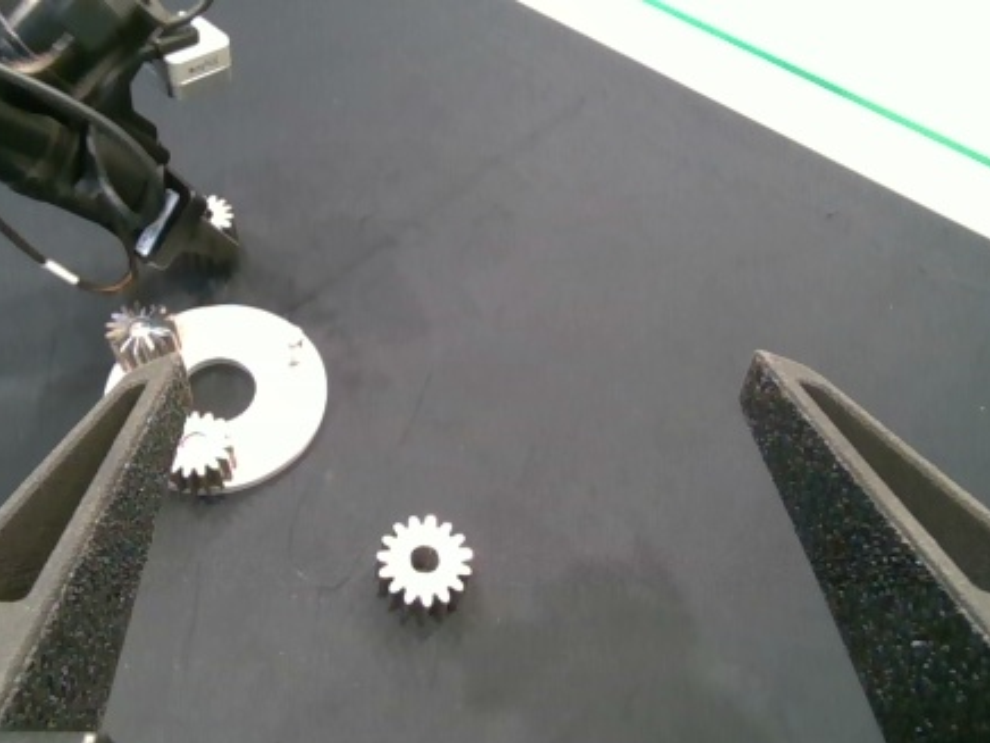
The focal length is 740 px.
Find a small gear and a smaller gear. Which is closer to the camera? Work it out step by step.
Small gear: at (425, 557), depth ≈ 40.6 cm
Smaller gear: at (144, 339), depth ≈ 46.1 cm
Comparison: 40.6 < 46.1
Closer to the camera: small gear
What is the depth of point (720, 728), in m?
0.38
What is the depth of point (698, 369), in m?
0.50
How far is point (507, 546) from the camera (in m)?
0.43
